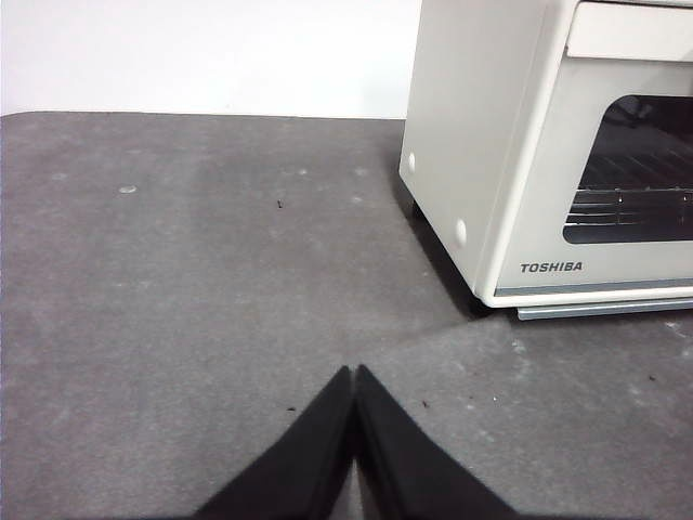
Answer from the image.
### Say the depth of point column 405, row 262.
~39.5 centimeters

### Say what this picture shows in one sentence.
A white Toshiba toaster oven stands at the right of a mostly bare dark grey surface, with the dark tips of a gripper at the bottom edge.

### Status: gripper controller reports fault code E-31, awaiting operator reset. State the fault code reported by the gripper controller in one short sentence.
The reported fault code is E-31.

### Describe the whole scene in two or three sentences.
A dark grey, slightly worn surface fills most of the view, with a few small specks on it and a plain white background behind. On the right is part of a white oven with a dark window through which a wire rack can be seen. Dark gripper fingers meet in a point at the bottom of the frame.

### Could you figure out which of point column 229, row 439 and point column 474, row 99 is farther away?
point column 474, row 99

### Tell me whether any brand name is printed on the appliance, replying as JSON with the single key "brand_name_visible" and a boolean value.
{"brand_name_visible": true}

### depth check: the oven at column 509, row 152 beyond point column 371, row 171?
nope

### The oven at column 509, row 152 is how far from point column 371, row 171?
~29.3 centimeters

